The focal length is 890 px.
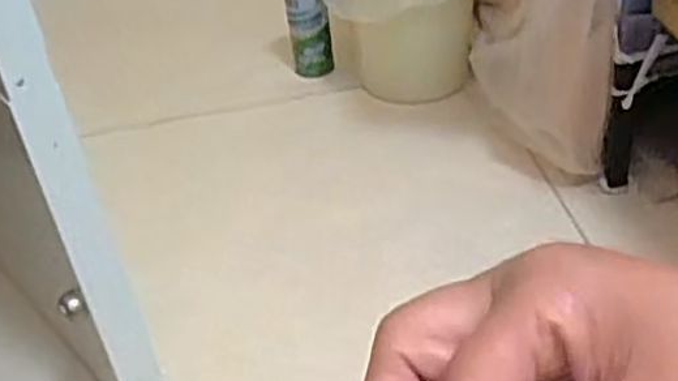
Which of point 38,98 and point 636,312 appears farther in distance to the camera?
point 38,98

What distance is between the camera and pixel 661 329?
0.21 metres

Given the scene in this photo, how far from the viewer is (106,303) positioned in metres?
0.83

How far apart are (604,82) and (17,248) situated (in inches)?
28.73

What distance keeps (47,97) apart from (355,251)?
50.4 centimetres

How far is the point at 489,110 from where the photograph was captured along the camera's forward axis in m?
1.21

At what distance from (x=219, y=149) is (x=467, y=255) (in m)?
0.41

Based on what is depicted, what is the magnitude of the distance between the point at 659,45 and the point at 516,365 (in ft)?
2.83

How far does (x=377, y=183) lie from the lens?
1.20 metres

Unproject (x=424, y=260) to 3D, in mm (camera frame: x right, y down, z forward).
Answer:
(104, 85, 1082)

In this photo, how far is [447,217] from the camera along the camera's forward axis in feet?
3.71

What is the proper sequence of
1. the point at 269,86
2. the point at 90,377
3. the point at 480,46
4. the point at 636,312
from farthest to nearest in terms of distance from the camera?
the point at 269,86
the point at 480,46
the point at 90,377
the point at 636,312

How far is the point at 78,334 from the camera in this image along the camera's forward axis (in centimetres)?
96.6

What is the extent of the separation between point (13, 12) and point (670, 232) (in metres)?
0.80

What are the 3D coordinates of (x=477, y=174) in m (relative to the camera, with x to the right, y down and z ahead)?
(0.182, -0.021, 1.165)

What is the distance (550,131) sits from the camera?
1065 mm

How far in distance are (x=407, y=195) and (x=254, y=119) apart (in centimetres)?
27.0

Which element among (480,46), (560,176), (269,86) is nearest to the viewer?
(560,176)

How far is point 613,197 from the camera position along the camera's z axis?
1097mm

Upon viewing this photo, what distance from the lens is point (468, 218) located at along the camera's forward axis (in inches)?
44.10

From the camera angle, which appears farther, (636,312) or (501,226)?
(501,226)

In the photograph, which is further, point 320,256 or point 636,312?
point 320,256

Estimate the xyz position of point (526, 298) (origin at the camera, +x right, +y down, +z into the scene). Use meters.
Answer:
(0.046, 0.026, 0.217)
